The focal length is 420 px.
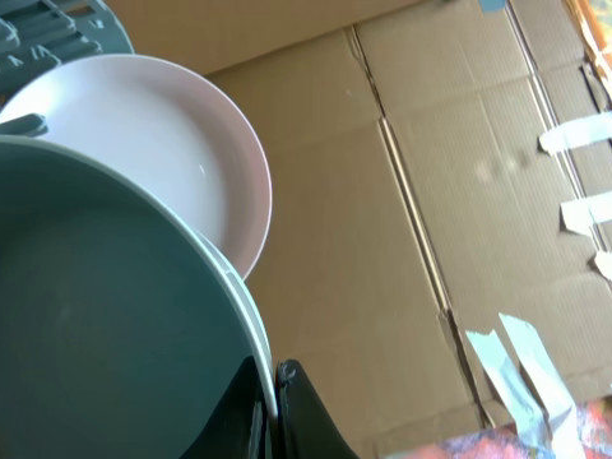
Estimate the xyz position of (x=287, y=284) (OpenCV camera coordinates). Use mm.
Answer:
(-36, 104, 781)

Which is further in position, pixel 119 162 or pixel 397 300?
pixel 397 300

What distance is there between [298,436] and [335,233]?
73.2cm

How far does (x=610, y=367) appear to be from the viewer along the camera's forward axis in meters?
0.785

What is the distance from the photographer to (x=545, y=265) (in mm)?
797

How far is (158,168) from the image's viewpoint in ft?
0.939

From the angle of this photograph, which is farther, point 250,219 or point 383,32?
point 383,32

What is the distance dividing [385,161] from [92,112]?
0.612 meters

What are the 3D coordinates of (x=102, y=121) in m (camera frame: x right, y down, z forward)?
(-0.139, -0.074, 0.271)

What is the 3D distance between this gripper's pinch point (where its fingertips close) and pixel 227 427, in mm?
34

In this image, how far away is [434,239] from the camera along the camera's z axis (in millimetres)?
794

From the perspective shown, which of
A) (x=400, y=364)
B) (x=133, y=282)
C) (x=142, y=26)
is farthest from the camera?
(x=400, y=364)

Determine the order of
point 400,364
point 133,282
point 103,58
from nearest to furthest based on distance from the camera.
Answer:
1. point 133,282
2. point 103,58
3. point 400,364

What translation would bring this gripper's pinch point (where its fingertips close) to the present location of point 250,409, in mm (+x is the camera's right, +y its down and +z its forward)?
(0, -4, -27)

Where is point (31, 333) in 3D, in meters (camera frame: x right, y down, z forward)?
(-0.085, 0.032, 0.120)

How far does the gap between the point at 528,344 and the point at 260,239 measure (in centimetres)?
68.6

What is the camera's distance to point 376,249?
0.789 meters

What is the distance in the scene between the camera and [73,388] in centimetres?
12.1

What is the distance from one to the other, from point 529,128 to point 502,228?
0.199 meters

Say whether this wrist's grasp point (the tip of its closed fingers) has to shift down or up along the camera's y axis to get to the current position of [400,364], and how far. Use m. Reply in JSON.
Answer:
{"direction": "down", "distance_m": 0.212}

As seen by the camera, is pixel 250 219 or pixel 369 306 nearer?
pixel 250 219

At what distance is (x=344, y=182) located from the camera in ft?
2.618

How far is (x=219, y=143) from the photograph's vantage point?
11.57 inches

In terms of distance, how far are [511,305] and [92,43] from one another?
0.783m

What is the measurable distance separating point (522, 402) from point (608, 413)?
0.500 ft

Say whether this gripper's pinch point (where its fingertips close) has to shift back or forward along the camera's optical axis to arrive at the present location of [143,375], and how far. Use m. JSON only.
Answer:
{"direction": "forward", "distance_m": 0.025}

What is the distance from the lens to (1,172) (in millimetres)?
95
